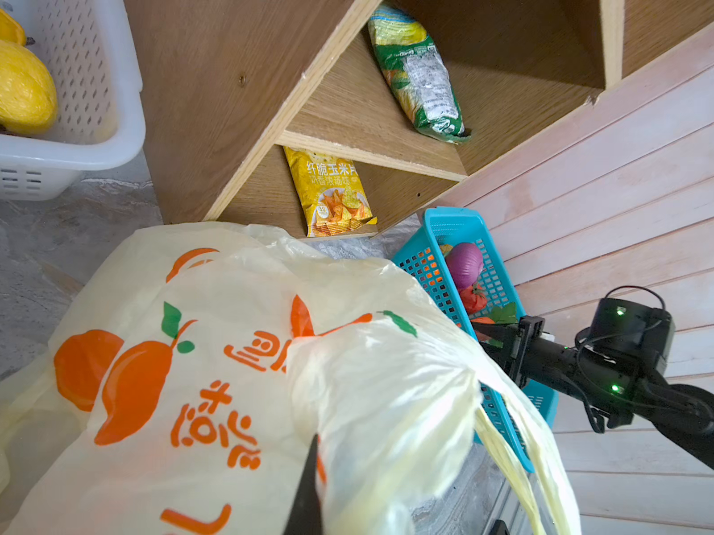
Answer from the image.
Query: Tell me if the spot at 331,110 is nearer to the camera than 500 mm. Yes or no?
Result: yes
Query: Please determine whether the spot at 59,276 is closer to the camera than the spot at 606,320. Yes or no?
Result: yes
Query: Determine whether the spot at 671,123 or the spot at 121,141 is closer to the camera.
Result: the spot at 121,141
